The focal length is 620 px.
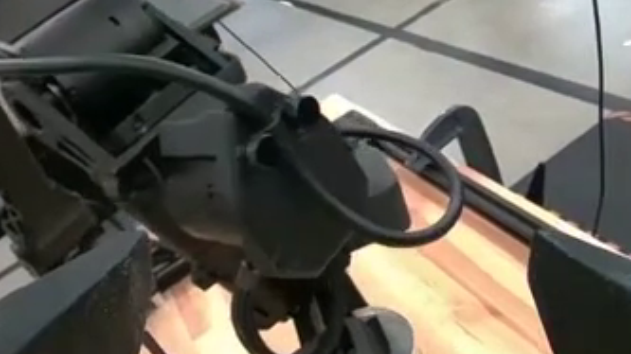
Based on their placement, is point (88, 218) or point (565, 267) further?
point (88, 218)

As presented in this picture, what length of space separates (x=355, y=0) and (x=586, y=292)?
376.7 centimetres

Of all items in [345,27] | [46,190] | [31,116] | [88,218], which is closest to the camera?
[31,116]

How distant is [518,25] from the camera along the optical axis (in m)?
2.677

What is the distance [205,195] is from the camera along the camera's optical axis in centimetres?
23.6

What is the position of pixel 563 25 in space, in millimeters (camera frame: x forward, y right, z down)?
(2529, 1013, -622)

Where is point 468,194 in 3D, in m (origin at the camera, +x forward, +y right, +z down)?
(0.613, 0.150, 0.016)

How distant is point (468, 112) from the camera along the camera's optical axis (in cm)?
67.9

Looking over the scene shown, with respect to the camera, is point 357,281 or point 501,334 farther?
point 357,281

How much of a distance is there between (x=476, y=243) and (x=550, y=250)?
0.484 meters

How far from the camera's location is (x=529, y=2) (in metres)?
2.793

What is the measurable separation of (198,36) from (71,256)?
41.4 centimetres

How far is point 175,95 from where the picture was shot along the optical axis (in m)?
0.261

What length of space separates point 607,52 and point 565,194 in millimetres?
780

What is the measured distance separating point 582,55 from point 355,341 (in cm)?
229.4

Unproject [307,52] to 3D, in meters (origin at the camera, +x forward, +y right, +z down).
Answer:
(3.356, -0.045, -0.687)

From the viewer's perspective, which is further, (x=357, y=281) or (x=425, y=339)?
(x=357, y=281)

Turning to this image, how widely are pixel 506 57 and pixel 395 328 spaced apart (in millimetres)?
2368

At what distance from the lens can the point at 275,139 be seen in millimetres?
224

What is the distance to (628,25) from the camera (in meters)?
2.314

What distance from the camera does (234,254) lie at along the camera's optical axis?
301 mm

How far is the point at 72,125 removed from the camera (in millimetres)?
257

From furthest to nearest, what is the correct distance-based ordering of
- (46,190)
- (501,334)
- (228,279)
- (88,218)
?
(88,218) → (46,190) → (501,334) → (228,279)
